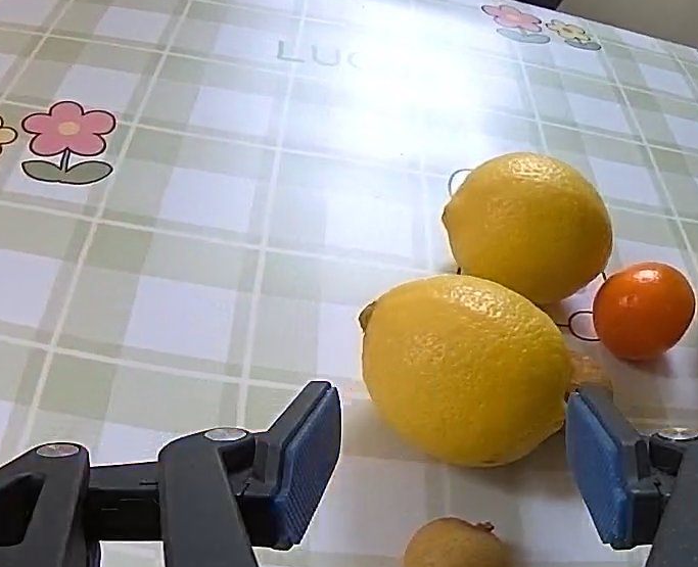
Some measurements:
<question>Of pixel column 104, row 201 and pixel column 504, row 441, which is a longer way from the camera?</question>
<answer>pixel column 104, row 201</answer>
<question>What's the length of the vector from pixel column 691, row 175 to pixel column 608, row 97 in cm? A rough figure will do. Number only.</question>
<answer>7</answer>
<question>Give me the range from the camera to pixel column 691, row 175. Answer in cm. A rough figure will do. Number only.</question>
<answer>38</answer>
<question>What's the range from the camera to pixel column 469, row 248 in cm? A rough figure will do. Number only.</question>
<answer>27</answer>
